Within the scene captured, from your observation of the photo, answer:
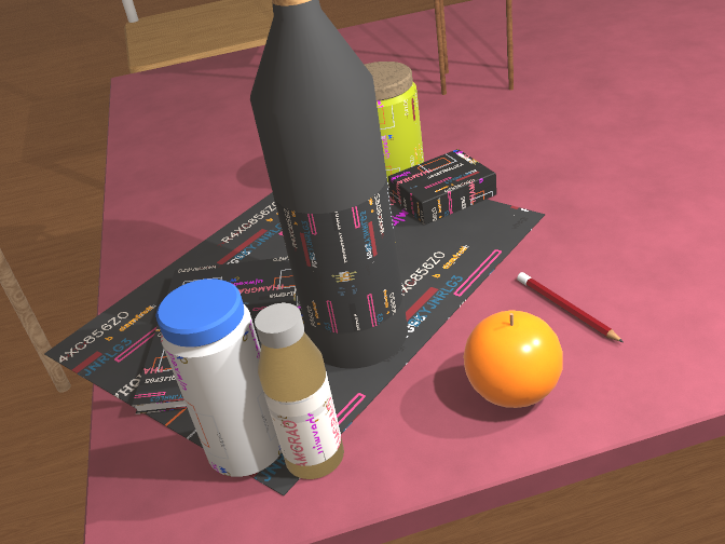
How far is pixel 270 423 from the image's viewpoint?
0.553 m

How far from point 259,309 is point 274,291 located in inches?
1.04

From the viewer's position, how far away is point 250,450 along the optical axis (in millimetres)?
549

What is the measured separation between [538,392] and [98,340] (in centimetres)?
41.2

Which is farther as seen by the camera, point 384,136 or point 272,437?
point 384,136

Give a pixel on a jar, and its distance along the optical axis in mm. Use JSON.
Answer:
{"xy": [219, 375], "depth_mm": 503}

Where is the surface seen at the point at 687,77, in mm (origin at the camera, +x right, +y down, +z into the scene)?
(429, -257, 999)

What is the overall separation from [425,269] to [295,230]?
20.4 cm

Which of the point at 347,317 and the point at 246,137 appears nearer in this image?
the point at 347,317

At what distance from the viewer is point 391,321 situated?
2.074 ft

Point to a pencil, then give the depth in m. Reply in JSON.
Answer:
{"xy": [569, 307], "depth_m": 0.658}

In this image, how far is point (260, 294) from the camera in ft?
2.391

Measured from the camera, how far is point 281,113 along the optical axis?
51.1cm

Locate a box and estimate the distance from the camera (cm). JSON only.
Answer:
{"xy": [442, 186], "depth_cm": 80.6}

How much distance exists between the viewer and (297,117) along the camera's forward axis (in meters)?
0.509

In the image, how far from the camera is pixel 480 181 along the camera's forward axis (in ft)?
2.656

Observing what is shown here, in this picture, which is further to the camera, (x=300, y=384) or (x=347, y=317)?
(x=347, y=317)

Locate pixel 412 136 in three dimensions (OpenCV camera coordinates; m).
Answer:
(0.056, -0.151, 0.850)

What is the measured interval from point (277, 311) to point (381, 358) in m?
0.167

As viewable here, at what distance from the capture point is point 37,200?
240.4 cm

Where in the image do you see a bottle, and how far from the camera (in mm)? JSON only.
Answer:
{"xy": [298, 393], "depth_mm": 507}
